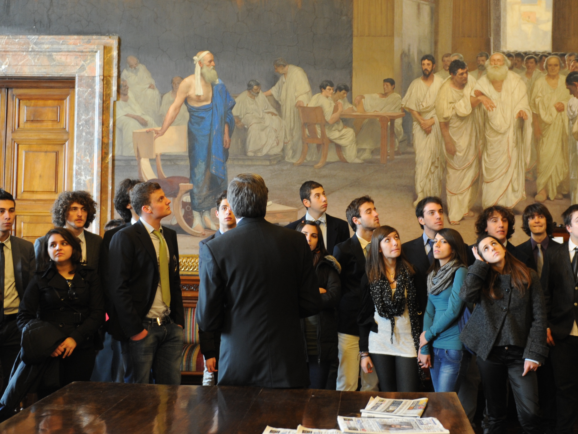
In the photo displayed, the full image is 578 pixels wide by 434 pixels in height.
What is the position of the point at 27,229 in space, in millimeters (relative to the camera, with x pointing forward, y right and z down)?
(7398, -2440, 115)

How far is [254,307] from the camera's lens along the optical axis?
345cm

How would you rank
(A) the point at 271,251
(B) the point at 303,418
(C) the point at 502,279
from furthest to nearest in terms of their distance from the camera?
(C) the point at 502,279 > (A) the point at 271,251 > (B) the point at 303,418

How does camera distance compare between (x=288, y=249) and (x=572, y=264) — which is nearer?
(x=288, y=249)

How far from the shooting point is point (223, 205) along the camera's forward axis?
485 centimetres

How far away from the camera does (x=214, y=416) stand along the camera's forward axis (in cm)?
279

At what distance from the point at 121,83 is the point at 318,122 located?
1.83 m

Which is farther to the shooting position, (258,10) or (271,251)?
(258,10)

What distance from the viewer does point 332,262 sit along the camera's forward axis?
480cm

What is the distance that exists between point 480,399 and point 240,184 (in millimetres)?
3227

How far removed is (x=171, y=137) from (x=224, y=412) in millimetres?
4487

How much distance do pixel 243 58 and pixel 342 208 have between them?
1619mm

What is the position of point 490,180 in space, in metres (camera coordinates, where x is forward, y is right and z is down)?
(6.73, 1.78, -0.32)

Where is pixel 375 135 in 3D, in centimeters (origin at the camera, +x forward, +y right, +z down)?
(682, 77, -72)

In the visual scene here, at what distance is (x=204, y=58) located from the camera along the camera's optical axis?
699cm

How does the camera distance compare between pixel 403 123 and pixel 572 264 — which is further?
pixel 403 123

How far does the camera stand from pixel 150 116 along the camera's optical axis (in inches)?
277

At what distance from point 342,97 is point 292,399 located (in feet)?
13.9

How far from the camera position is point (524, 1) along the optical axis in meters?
6.72

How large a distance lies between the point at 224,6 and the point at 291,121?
122 cm

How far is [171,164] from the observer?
7.02 meters

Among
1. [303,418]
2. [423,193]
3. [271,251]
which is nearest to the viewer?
[303,418]

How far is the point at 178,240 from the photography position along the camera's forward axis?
7.03 metres
